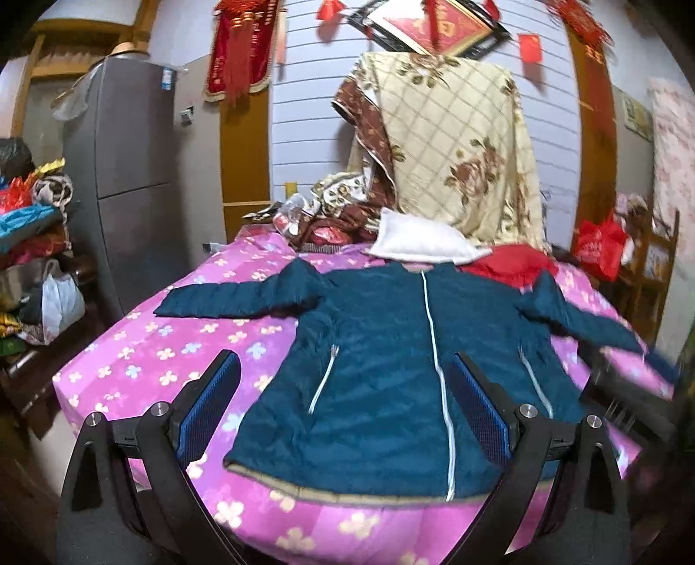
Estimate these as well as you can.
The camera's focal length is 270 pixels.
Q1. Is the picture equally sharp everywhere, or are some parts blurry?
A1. Some parts are blurry, such as the dark gripper part at the right edge.

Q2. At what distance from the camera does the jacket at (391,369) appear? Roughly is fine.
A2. 390mm

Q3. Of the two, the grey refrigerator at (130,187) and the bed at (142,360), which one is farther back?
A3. the grey refrigerator

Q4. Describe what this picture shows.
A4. A dark blue jacket with white zips is spread out on a bed with a pink flowered cover, with black gripper fingers in front and a grey fridge, piled fabrics and red wall decorations behind.

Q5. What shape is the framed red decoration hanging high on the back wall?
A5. A diamond shape

